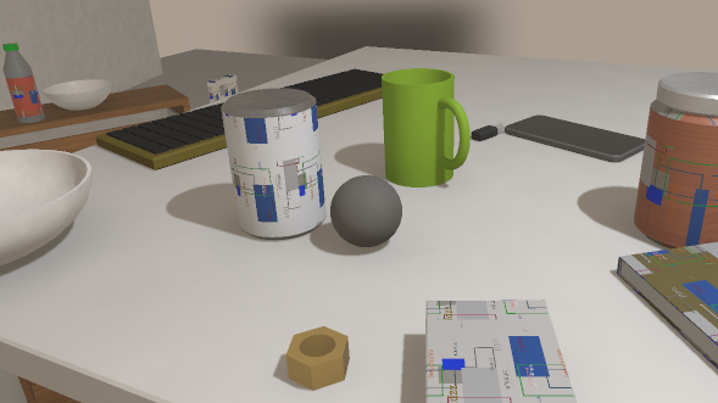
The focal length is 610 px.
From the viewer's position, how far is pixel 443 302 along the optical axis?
1.190 ft

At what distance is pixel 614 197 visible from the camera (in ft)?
1.799

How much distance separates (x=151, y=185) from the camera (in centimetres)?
63.6

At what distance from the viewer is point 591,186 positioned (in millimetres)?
574

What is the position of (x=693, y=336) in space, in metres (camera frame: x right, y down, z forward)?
(0.202, 0.082, 0.355)

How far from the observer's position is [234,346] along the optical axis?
38.6 centimetres

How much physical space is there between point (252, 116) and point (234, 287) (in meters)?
0.127

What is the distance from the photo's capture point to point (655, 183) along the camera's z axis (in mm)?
450

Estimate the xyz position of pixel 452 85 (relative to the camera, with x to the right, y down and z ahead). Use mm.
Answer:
(89, -109, 574)

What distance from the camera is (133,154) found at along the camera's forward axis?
0.696 meters

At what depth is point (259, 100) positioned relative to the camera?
0.492m

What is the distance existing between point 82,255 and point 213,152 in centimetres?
23.8
